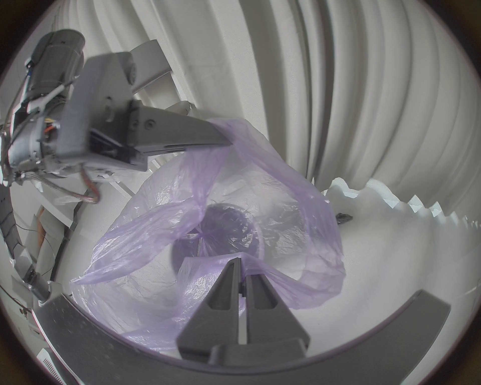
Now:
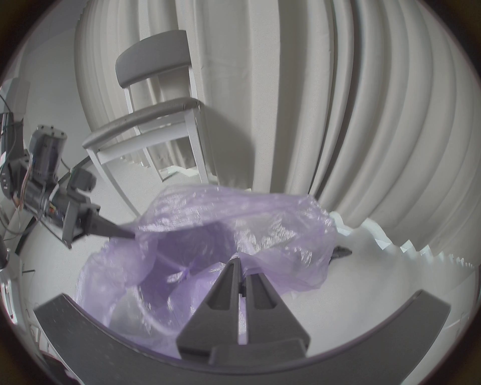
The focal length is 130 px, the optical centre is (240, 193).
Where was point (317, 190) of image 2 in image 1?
[315, 159]
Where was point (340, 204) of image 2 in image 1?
[342, 169]
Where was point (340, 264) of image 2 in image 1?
[348, 229]
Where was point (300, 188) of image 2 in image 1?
[298, 161]
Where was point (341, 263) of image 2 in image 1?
[349, 227]
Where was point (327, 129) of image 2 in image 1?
[311, 104]
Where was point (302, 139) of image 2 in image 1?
[291, 118]
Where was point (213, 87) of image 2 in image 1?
[199, 89]
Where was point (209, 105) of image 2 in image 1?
[200, 107]
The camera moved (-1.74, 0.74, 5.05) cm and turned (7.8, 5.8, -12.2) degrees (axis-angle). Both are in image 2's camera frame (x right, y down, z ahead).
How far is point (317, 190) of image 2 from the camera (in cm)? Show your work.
Match in image 1: (315, 159)
Lens distortion: too large to triangulate
Depth: about 36.8 cm
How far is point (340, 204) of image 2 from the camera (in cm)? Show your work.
Match in image 1: (342, 169)
Lens distortion: too large to triangulate
Depth: about 45.4 cm
